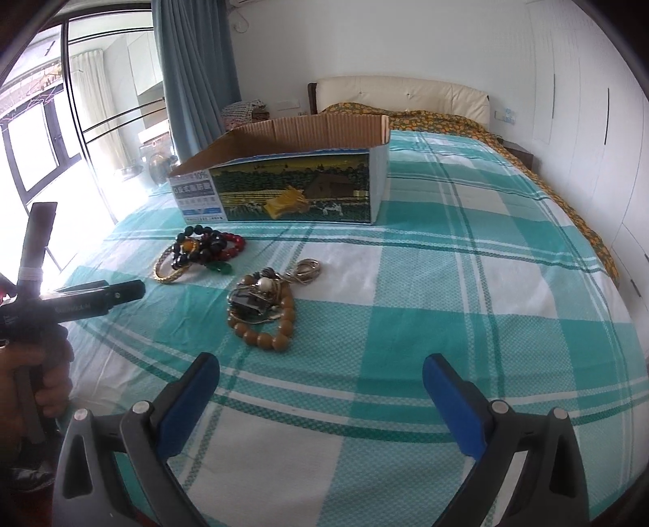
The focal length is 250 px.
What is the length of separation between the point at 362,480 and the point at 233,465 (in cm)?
7.3

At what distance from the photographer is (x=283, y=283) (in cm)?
20.0

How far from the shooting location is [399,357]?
0.15 metres

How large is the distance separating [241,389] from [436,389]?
11.8cm

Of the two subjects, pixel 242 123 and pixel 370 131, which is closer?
pixel 370 131

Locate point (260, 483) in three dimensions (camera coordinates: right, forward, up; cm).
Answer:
(-3.3, 10.1, -11.2)

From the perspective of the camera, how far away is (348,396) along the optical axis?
0.14 m

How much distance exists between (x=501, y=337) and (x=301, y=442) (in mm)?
155

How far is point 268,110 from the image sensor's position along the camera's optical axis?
2172mm

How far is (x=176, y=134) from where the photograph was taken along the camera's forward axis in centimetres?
137.4

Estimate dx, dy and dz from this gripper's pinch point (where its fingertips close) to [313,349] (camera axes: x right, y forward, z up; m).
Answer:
(-0.005, 0.035, -0.010)

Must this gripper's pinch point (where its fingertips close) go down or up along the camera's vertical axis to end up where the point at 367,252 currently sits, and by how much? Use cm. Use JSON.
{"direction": "up", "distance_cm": 6.3}

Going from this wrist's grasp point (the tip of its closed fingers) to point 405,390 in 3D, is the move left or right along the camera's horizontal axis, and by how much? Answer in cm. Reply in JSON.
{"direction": "right", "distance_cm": 5.1}

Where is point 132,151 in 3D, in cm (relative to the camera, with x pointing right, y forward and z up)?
(-222.8, 204.0, 154.1)

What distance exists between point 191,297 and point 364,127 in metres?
0.35

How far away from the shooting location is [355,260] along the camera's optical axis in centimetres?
22.5

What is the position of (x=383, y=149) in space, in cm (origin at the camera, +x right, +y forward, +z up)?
(6.3, 21.7, 13.0)

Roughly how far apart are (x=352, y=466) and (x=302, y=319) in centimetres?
11.0

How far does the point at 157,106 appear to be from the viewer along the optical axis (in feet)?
4.38

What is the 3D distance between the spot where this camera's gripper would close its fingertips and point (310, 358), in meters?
0.04

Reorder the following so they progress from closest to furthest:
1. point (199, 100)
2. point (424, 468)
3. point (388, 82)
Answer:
point (424, 468)
point (199, 100)
point (388, 82)

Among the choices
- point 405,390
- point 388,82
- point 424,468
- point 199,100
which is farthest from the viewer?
point 388,82

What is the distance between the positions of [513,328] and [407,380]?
0.10 m

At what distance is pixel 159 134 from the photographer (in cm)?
186.3

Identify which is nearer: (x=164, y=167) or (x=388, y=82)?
(x=388, y=82)

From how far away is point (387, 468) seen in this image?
10.2 centimetres

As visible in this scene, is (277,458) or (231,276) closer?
(277,458)
